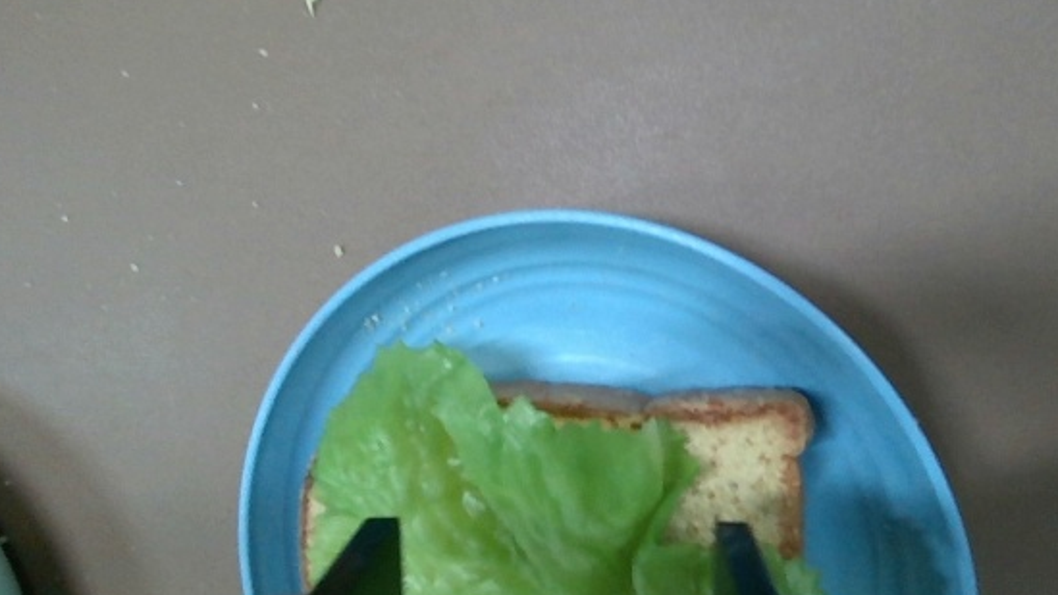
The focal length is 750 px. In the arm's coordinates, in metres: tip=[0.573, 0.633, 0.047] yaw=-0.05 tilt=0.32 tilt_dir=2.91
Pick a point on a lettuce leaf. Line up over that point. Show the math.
Lettuce leaf: at (521, 580)
Spot straight below the gripper: (576, 540)
Offset right in the picture ≈ -0.014 m
Offset up in the picture ≈ -0.011 m
Picture right, in the arm's axes = (cos(yaw), sin(yaw)) = (cos(-0.05), sin(-0.05)) = (0.999, -0.050)
Picture up, in the arm's axes = (-sin(yaw), cos(yaw)) = (0.050, 0.999)
Move = offset right × picture right + offset up × picture up = -0.014 × (0.999, -0.050) + (-0.011) × (0.050, 0.999) = (-0.015, -0.010) m
Target = tip + move = (0.573, 0.633) + (-0.015, -0.010) = (0.558, 0.623) m
Distance to move = √((-0.015)² + (-0.010)²) = 0.018 m
Lined up to begin with (within 0.02 m)? 0.018 < 0.02, so yes
